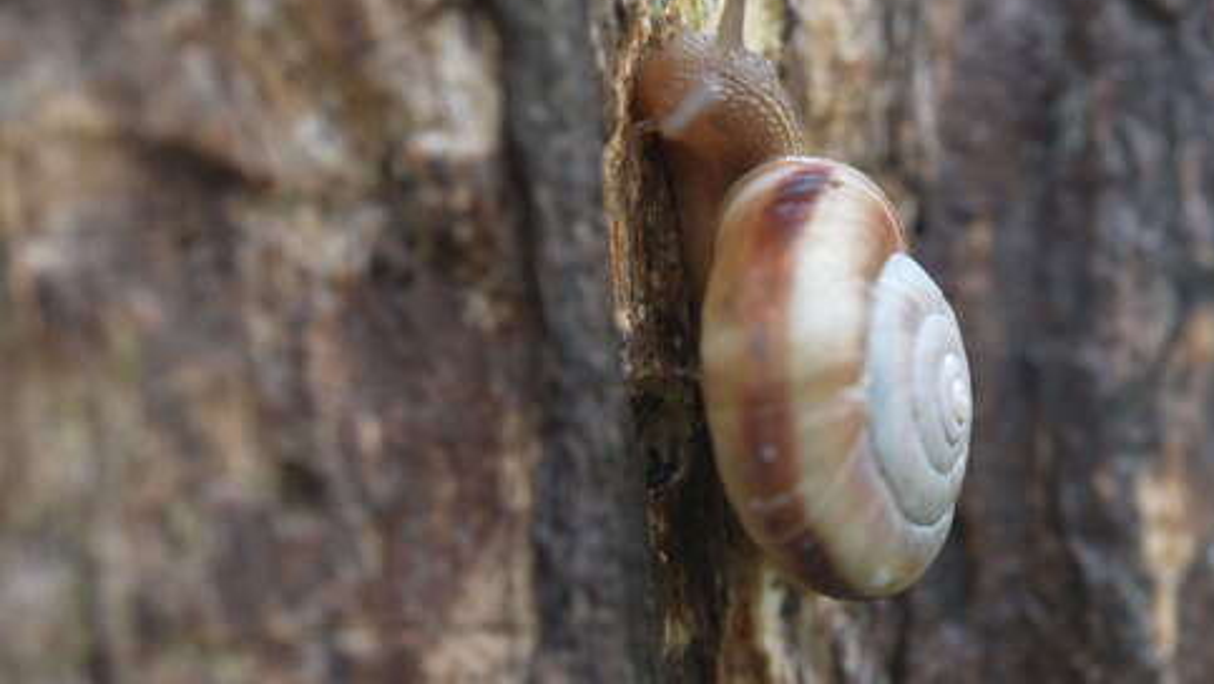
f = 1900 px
- the snail shell maximum length (centimetres): 1.9
- the snail shell camera distance (centimetres): 7.9
